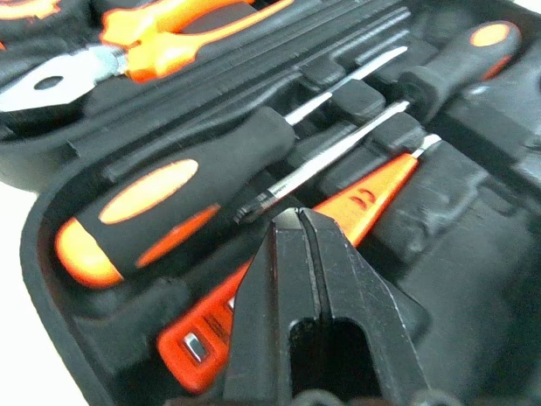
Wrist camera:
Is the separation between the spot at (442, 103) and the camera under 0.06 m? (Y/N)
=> N
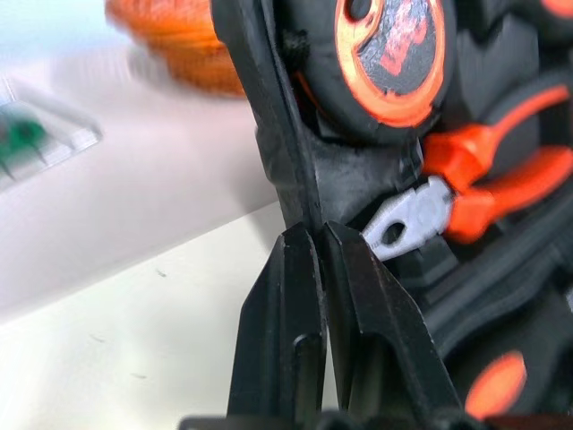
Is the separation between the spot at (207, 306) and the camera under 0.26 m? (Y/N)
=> Y
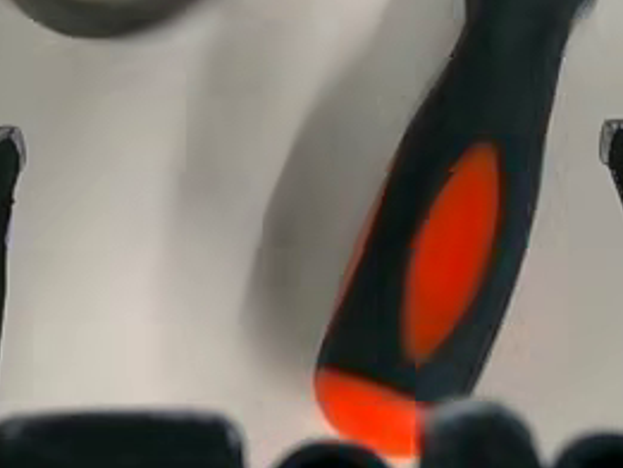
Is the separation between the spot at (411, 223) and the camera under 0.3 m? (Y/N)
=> Y
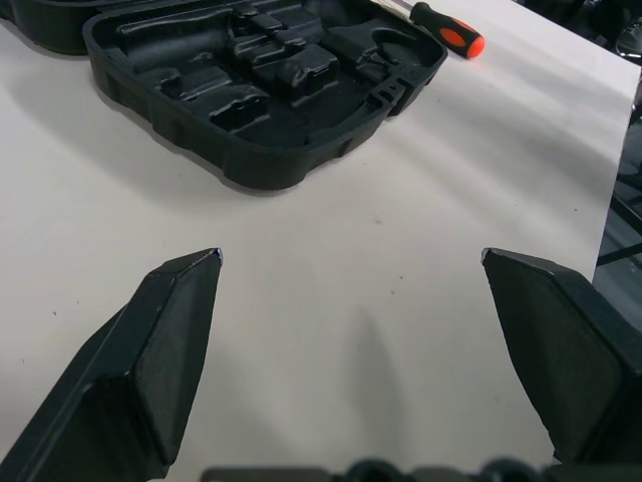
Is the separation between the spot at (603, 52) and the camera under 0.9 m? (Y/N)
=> Y
